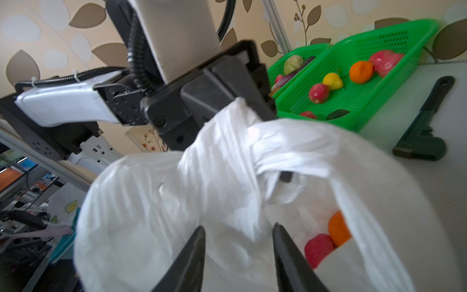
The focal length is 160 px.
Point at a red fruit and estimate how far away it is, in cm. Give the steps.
Pixel: (318, 94)
Edges: (309, 93), (328, 93)
Apparent size = 328 - 309 = 19 px
Actual size: about 5.8 cm
Distance = focal length * actual size / apparent size = 160 * 5.8 / 19 = 48.8 cm
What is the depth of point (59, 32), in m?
0.499
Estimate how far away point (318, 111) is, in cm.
52.6
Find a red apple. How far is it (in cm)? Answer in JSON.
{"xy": [391, 60], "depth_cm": 41.1}
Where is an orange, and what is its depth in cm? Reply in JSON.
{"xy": [360, 73], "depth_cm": 47.3}
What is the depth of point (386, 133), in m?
0.360
